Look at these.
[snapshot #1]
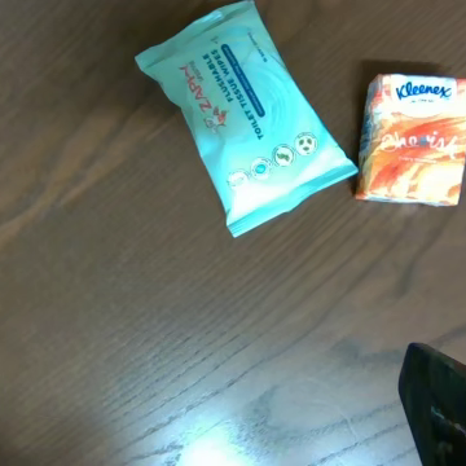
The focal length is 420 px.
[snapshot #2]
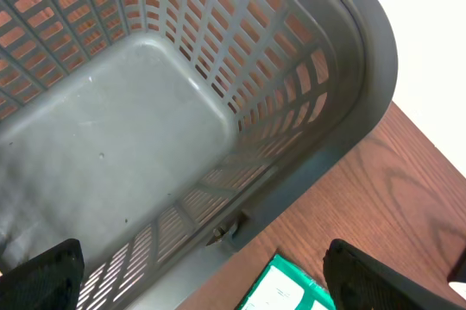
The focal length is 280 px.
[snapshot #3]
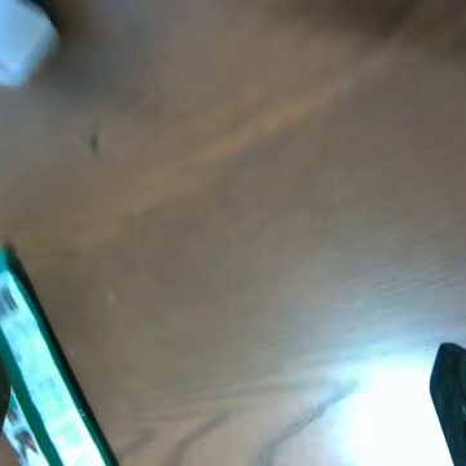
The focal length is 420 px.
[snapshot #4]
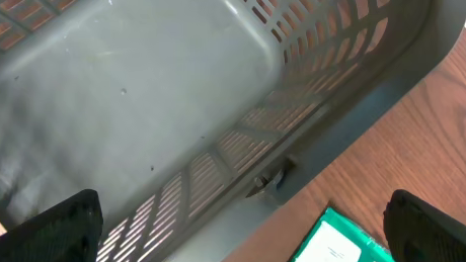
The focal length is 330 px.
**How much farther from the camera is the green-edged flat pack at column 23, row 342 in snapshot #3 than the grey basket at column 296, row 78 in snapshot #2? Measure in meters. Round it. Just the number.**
0.15

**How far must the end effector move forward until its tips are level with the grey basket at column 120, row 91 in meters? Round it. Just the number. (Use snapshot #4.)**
0.29

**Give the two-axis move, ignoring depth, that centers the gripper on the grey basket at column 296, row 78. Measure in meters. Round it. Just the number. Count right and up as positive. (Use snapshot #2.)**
0.10, 0.02

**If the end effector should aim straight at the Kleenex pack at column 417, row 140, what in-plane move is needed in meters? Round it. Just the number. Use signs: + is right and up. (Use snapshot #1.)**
0.13, 0.02

